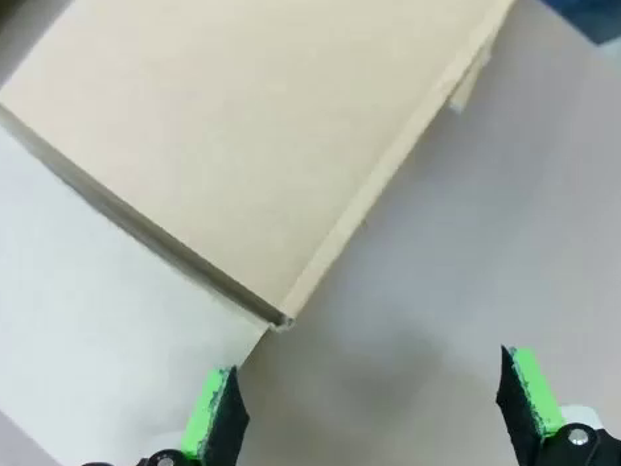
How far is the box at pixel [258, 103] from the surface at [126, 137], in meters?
Roughly 0.043 m in a straight line.
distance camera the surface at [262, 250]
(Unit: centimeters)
I'd say 13.8 cm.
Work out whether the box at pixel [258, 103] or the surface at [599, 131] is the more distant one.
the surface at [599, 131]
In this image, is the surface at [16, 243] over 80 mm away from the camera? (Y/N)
Y
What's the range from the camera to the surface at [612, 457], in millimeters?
Maybe 82 mm.
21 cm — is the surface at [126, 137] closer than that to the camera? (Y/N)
Y
